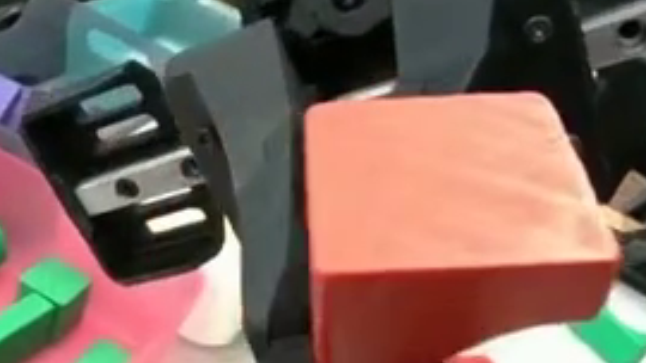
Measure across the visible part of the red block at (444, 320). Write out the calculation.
True size ≈ 2.9 cm
Opposite edges: (313, 328), (595, 312)
Apparent size = √((595 − 313)² + (328 − 312)²) = 282 px
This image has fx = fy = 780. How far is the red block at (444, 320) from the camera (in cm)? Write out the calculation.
Distance = focal length × true size ÷ apparent size = 780 × 2.9 ÷ 282 = 8.0 cm
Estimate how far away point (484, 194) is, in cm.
8.0
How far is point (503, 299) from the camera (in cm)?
7.7
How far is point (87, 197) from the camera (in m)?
0.20
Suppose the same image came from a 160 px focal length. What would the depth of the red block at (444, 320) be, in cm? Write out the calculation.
Distance = focal length × true size ÷ apparent size = 160 × 2.9 ÷ 282 = 1.6 cm
